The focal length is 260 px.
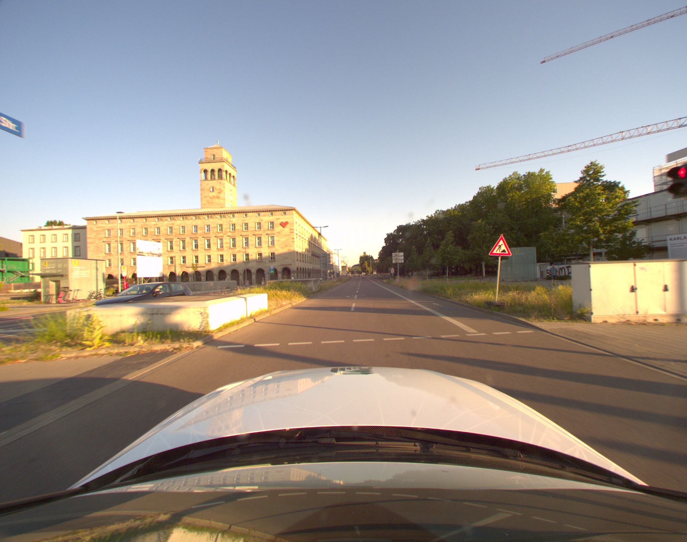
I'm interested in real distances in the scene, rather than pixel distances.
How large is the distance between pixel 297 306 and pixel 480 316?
28.0 feet

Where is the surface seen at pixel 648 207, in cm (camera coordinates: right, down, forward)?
(3053, -625, 2614)

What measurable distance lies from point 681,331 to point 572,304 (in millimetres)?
2092

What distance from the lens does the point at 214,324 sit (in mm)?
6505

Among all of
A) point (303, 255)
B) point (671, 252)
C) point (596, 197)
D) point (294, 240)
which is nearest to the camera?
point (596, 197)

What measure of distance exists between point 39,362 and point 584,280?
1301 centimetres

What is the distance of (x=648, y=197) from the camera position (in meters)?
26.1

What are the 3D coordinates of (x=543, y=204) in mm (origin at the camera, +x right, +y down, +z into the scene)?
(46017, -15124, 60686)

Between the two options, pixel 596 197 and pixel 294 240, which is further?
pixel 294 240

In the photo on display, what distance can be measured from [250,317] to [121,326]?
3.17 metres

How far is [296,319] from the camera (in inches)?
355

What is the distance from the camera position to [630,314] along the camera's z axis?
7.20 m

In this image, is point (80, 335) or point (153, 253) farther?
point (153, 253)

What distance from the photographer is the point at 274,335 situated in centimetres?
650

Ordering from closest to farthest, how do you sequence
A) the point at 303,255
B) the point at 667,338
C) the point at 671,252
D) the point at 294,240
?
the point at 667,338, the point at 671,252, the point at 294,240, the point at 303,255

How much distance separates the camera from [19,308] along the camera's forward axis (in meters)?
22.2

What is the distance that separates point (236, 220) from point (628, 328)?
246 feet

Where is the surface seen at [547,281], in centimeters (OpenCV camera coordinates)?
(1152, 70, 1482)

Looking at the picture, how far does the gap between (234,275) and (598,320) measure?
76606 mm

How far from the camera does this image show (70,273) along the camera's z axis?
24.6 metres

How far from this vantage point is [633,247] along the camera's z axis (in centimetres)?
2476

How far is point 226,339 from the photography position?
6215 mm

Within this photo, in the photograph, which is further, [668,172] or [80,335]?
[80,335]
